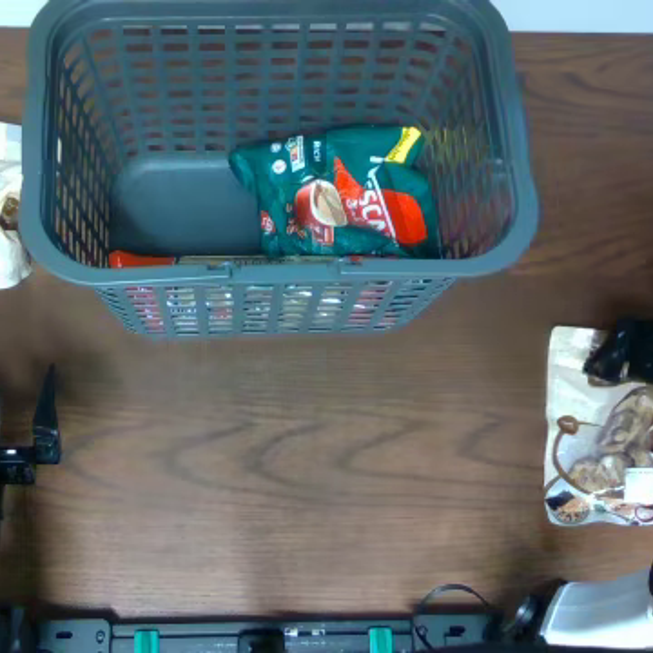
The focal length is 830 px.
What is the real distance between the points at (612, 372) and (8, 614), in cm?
59.5
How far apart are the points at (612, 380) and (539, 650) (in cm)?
26.7
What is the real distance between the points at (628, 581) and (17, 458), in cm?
47.6
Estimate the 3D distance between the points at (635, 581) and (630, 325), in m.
0.31
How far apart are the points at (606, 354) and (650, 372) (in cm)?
4.3
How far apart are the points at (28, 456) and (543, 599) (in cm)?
45.6
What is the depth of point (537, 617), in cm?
70.0
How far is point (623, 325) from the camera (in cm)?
80.3
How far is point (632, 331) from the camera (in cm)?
80.2
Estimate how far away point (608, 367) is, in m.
0.80
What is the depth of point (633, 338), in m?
0.80
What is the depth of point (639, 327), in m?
0.79
